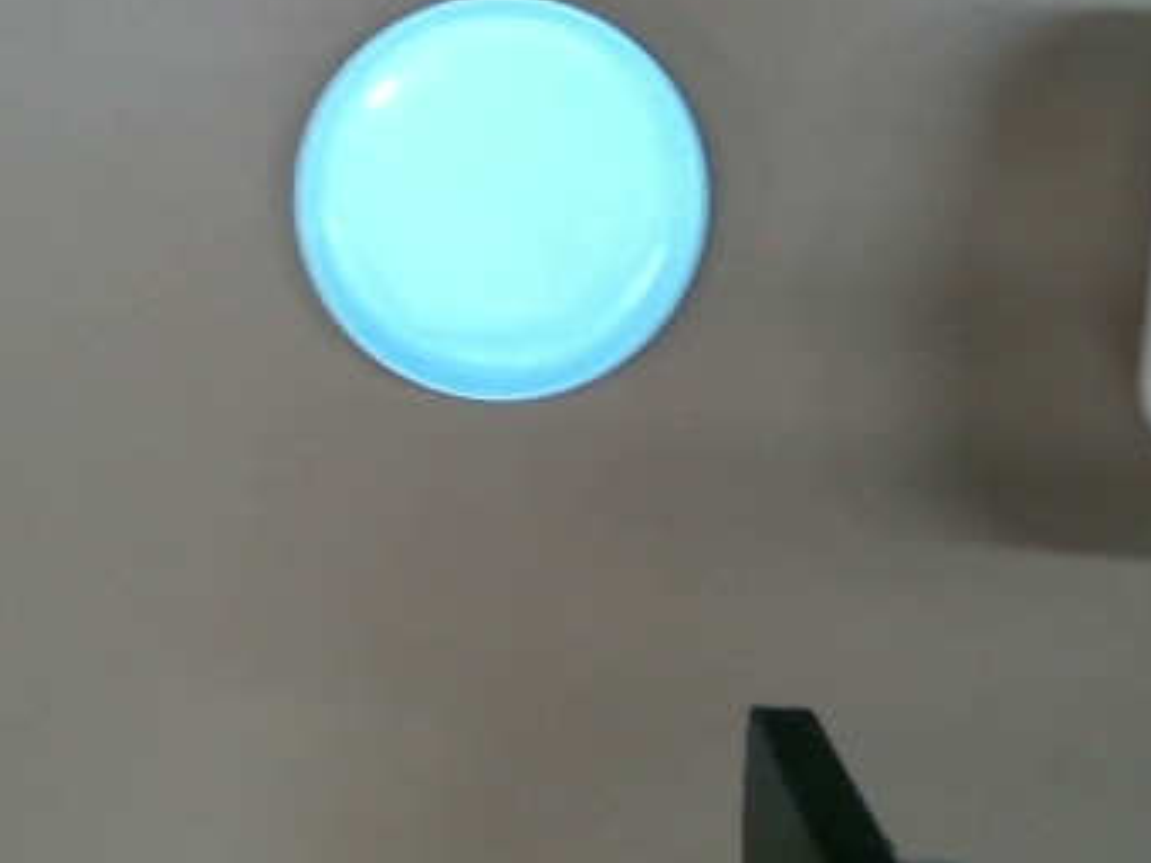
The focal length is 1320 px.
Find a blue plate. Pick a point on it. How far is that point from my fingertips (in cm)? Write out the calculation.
Where the fingertips would meet: at (358, 781), depth ≈ 16.4 cm
Blue plate: at (502, 170), depth ≈ 60.9 cm
Ahead = object depth − fingertip depth = 60.9 − 16.4 = 44.5 cm
Right of the fingertips ≈ 3.9 cm
Down from the fingertips ≈ -11.5 cm
Total distance = √(ahead² + right² + down²) = √(44.5² + 3.9² + (-11.5)²) = 46.1 cm
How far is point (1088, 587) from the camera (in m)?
0.634
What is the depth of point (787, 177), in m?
0.615
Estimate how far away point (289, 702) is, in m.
0.655
